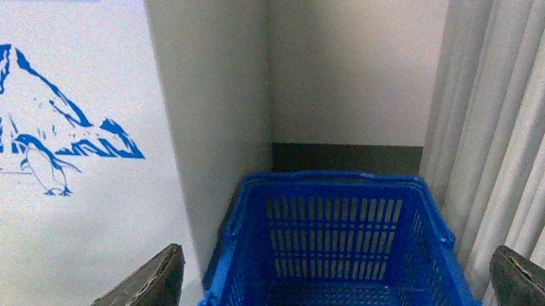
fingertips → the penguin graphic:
43 cm
